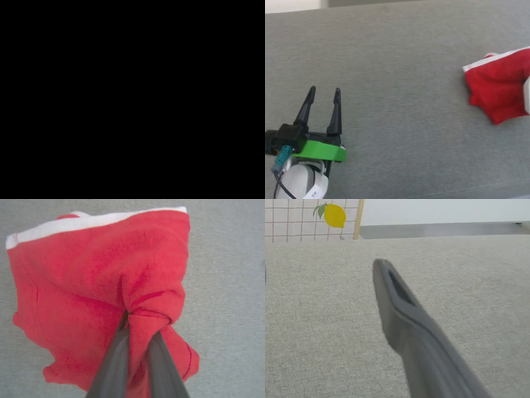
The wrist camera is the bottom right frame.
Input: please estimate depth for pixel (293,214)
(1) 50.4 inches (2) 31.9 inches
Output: (2) 31.9 inches
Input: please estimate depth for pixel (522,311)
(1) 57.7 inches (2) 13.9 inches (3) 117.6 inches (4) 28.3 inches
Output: (2) 13.9 inches
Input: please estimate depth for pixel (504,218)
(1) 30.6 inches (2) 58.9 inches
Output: (2) 58.9 inches
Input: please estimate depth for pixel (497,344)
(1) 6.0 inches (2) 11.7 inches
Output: (2) 11.7 inches
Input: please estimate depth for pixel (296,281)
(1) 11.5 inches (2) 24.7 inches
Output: (1) 11.5 inches
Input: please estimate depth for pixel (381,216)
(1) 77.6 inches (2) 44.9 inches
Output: (2) 44.9 inches
